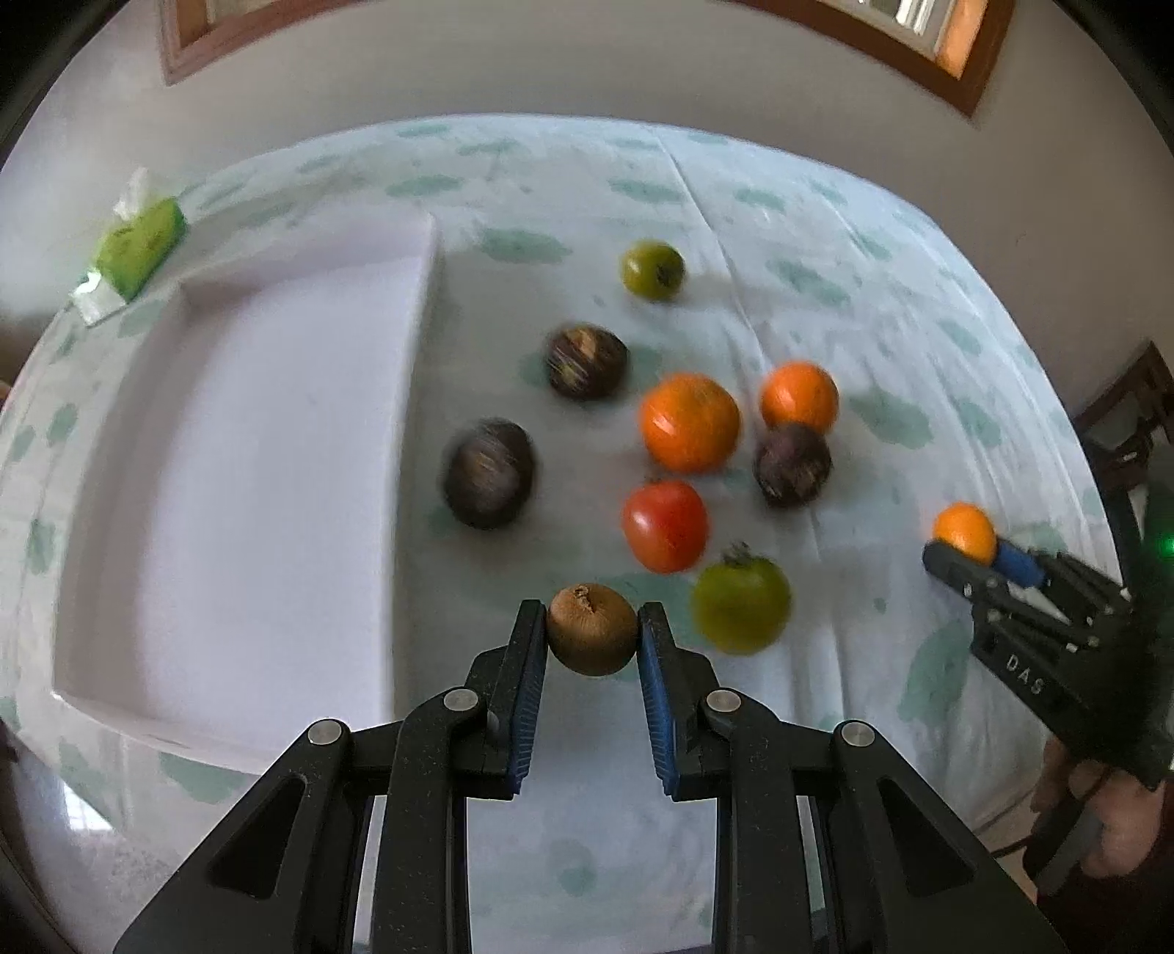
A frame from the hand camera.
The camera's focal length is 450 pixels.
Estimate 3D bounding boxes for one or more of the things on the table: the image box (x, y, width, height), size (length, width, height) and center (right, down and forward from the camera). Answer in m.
- green tomato: [691, 545, 101, 110]; [0.033, 0.030, 0.031]; [0.051, 0.047, 0.150] m
- red tomato: [622, 480, 87, 94]; [0.029, 0.029, 0.027]; [0.027, 0.022, 0.164] m
- dark purple fruit: [442, 418, 94, 112]; [0.035, 0.033, 0.031]; [-0.036, 0.002, 0.166] m
- dark purple fruit: [753, 422, 79, 86]; [0.032, 0.029, 0.028]; [0.087, -0.003, 0.184] m
- dark purple fruit: [547, 325, 81, 76]; [0.035, 0.026, 0.025]; [-0.001, -0.049, 0.201] m

